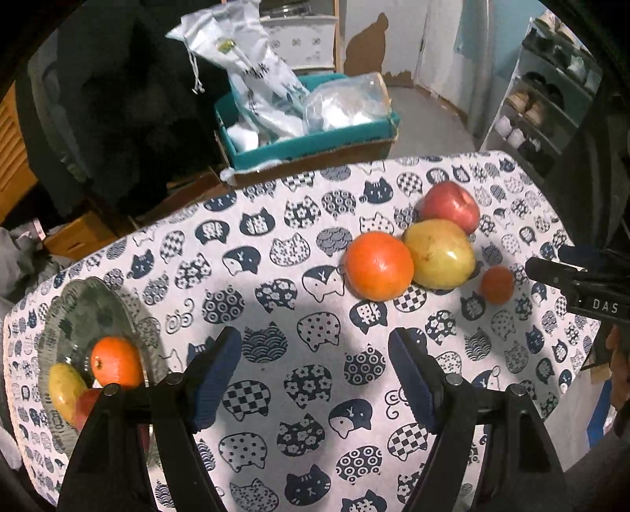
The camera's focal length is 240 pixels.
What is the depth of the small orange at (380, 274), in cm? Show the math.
Actual span ≈ 6.1 cm
Endpoints: (370, 232), (387, 299)
Apparent span = √((387 − 370)² + (299 − 232)²) = 69 px
Distance from the camera = focal length × actual span ÷ apparent span = 240 × 6.1 ÷ 69 = 21.2 cm
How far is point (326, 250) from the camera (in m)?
0.25
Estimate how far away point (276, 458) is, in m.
0.15
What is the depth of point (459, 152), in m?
0.96
